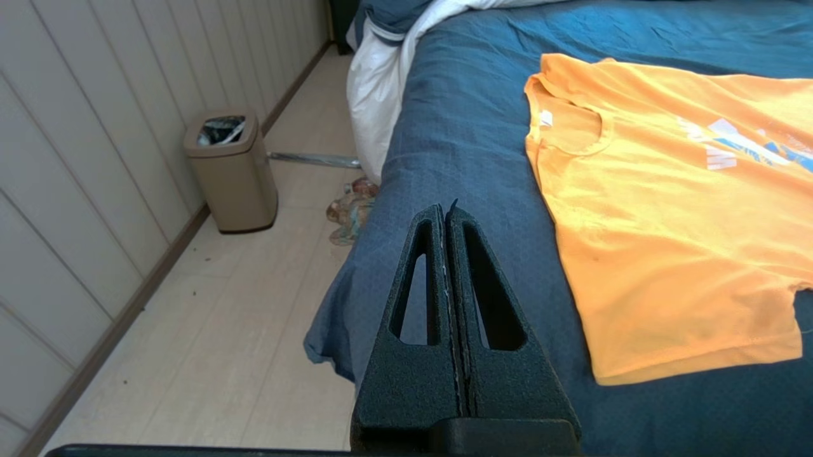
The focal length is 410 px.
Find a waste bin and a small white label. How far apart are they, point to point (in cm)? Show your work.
Waste bin: pixel (230, 160), depth ≈ 101.6 cm
Small white label: pixel (546, 118), depth ≈ 49.0 cm
Gap across the image ≈ 60.2 cm
Depth gap = 101.6 - 49.0 = 52.6 cm
Straight-line distance = sqrt(gap across the image^2 + depth gap^2) = sqrt(60.2^2 + 52.6^2) = 79.9 cm
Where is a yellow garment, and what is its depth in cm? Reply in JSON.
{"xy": [670, 154], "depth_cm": 43.7}
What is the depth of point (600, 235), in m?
0.356
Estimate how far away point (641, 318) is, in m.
0.339
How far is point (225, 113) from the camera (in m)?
1.106
